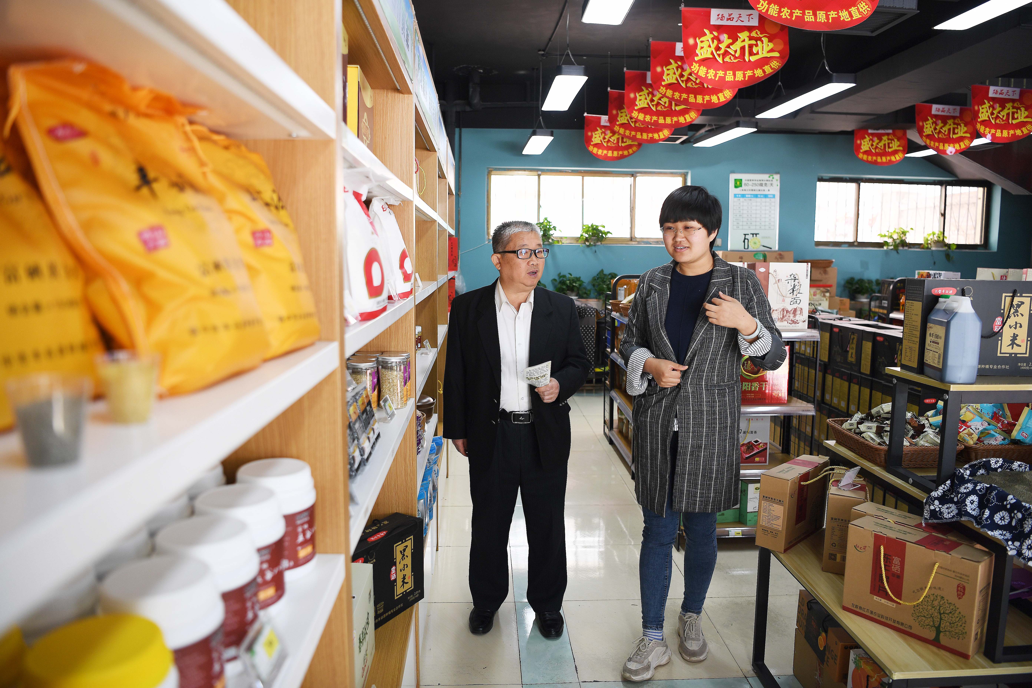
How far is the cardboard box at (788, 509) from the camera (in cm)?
256.8
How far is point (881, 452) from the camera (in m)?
2.48
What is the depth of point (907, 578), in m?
1.89
